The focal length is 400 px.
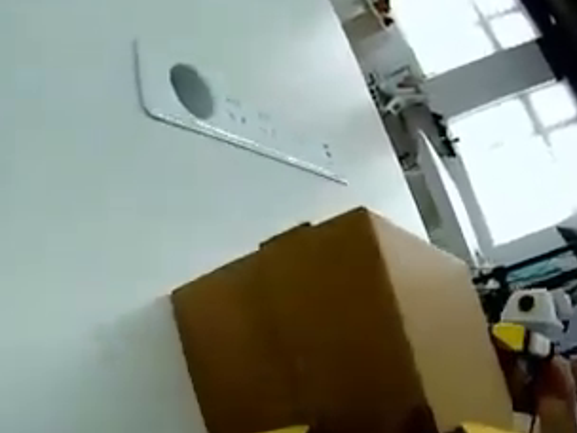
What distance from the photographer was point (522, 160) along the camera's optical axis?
433.2cm

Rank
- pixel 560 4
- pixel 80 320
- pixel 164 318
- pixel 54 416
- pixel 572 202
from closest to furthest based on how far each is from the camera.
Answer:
pixel 54 416 → pixel 80 320 → pixel 164 318 → pixel 560 4 → pixel 572 202

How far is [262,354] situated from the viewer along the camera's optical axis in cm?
13.5

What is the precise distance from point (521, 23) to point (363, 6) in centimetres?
222.5

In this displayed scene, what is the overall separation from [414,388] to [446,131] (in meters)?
4.886

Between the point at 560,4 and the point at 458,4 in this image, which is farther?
the point at 458,4

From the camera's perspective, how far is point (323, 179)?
399mm

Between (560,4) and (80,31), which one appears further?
(560,4)

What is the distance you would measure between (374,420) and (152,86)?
0.203 metres

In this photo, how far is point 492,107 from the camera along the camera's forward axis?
4.487 metres

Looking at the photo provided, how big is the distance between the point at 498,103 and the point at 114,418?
5.325 metres

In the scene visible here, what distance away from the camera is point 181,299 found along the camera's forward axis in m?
0.164

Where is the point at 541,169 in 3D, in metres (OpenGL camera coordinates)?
(3.100, 0.656, -4.233)

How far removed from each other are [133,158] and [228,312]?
8.9cm

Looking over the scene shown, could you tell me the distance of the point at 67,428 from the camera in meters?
0.103

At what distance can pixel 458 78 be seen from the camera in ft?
15.174

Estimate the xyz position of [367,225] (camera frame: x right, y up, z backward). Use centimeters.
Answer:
(2.4, -0.3, -12.1)

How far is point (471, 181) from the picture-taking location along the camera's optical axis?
14.972 feet

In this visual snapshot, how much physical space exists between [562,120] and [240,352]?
543.6 centimetres

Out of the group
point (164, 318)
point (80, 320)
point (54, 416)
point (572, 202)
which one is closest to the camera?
point (54, 416)

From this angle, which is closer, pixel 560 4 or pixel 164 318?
pixel 164 318

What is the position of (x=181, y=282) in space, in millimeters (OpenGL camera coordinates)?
(-50, -29, -179)

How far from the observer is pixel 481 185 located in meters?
4.517
